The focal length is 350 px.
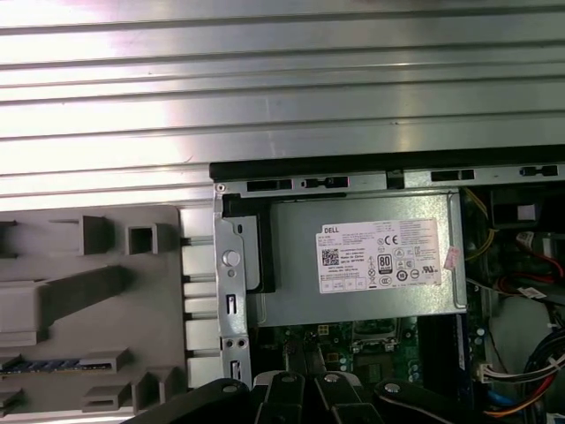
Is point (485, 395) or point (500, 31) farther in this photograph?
point (500, 31)

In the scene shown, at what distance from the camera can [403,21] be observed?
1.279 ft

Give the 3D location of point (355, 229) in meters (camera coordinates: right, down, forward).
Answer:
(0.045, 0.008, 0.220)

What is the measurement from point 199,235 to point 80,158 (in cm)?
15.5

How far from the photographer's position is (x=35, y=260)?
0.36 metres

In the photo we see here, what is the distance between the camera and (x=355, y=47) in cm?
38.8

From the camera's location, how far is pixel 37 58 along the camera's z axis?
0.38m

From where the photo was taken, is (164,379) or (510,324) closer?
(164,379)

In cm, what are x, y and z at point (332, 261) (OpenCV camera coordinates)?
(3.1, 2.8, 21.9)

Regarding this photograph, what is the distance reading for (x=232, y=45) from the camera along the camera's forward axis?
0.39 m

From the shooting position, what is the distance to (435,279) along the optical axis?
0.721 ft

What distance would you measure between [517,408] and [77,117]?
0.53m

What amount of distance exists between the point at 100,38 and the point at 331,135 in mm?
277

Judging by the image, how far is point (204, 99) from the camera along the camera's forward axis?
382mm

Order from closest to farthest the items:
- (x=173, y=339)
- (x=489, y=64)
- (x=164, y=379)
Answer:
(x=164, y=379), (x=173, y=339), (x=489, y=64)

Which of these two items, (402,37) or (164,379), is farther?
(402,37)

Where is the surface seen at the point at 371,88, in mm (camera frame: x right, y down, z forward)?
(98, -142, 386)

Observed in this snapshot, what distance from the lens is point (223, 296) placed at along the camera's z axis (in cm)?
20.4

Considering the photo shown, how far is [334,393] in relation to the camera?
101 millimetres

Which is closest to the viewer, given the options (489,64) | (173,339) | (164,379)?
(164,379)

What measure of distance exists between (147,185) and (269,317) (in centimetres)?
23.3

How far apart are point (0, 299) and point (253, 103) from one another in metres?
0.28

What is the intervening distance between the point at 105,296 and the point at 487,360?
1.297ft
